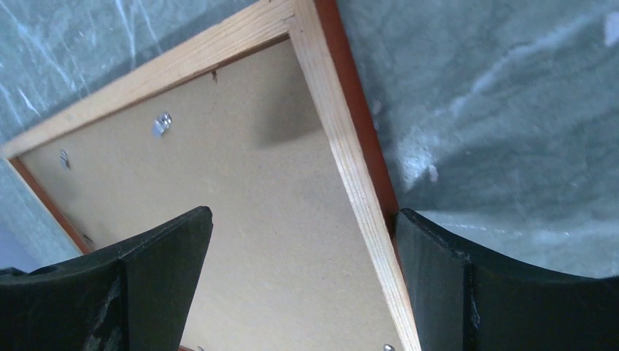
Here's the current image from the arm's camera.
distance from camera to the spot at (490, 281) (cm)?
6.8 cm
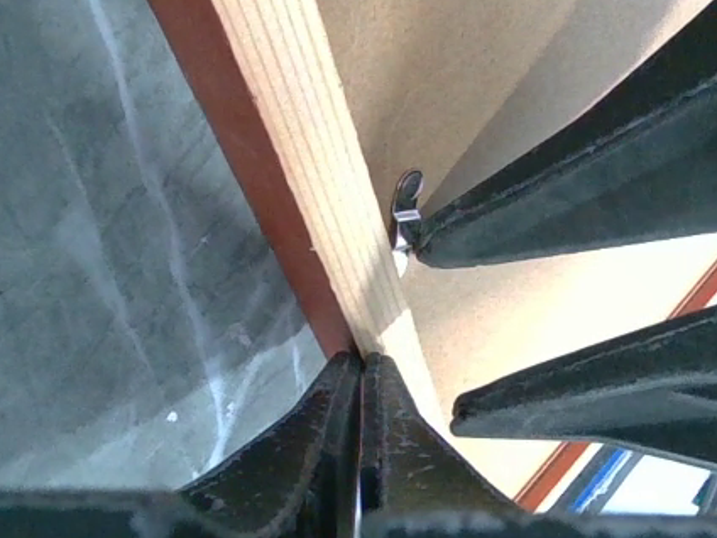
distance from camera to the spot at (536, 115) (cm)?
16.6 cm
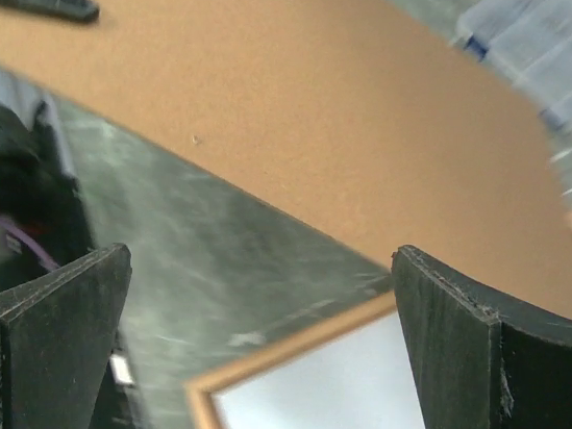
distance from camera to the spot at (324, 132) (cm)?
24.9 cm
